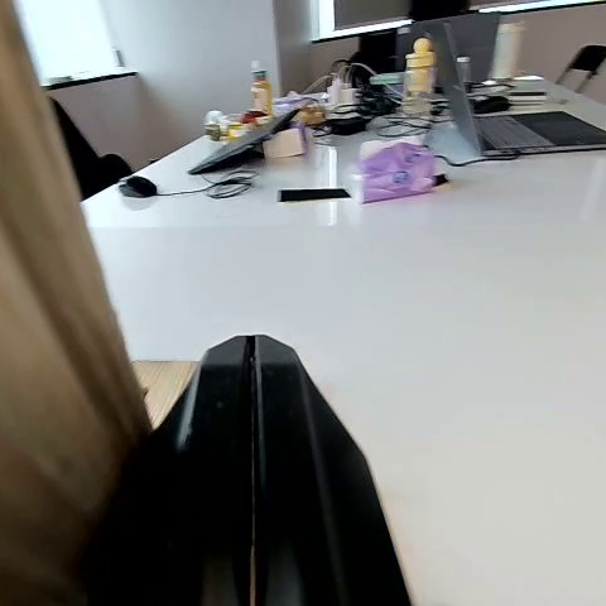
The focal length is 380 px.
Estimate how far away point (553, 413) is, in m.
0.258
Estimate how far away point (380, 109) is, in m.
1.171
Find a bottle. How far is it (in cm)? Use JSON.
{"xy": [261, 89], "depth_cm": 124.3}
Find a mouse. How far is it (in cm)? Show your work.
Position in the image: (135, 186)
Opposite edges: (120, 186), (157, 186)
Span in pixels = 157 − 120 = 37 px
True span ≈ 8.4 cm
Depth = focal length × true span / span in pixels = 380 × 8.4 / 37 = 86.3 cm
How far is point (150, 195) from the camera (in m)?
0.828
